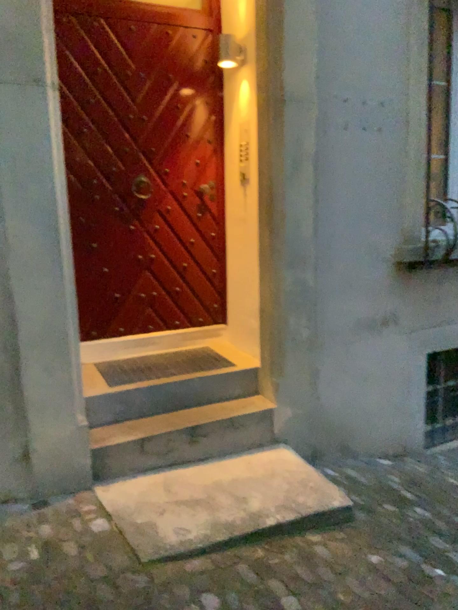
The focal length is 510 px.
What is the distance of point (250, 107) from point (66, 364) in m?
1.80

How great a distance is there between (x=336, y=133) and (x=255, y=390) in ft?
5.19

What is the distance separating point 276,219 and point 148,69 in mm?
1358

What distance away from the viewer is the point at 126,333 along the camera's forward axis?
349cm

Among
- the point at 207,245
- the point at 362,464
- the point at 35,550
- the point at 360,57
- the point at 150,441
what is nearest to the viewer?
the point at 35,550

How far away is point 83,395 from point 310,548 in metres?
1.45

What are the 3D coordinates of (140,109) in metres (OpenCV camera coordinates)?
(-0.56, -1.22, 3.30)

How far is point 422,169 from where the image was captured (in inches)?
127

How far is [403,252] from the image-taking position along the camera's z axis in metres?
3.27

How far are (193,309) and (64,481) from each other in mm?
1535

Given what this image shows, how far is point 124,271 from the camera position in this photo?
3.40m

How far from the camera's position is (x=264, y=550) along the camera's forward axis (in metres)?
2.14

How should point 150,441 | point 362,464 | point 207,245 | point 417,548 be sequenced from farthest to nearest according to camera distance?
point 207,245, point 362,464, point 150,441, point 417,548

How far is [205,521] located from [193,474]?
0.43 m

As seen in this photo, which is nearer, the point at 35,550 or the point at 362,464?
the point at 35,550

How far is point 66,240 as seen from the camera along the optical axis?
236 centimetres

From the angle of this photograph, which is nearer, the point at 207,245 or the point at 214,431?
the point at 214,431

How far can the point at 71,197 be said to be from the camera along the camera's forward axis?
125 inches

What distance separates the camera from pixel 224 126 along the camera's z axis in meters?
3.38

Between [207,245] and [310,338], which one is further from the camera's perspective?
[207,245]

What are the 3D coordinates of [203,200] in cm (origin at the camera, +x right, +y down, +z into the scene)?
(-18, -68, 356)

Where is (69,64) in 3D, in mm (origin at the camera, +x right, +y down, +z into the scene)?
(-964, -1422, 3105)

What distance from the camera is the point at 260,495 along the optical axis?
246 centimetres
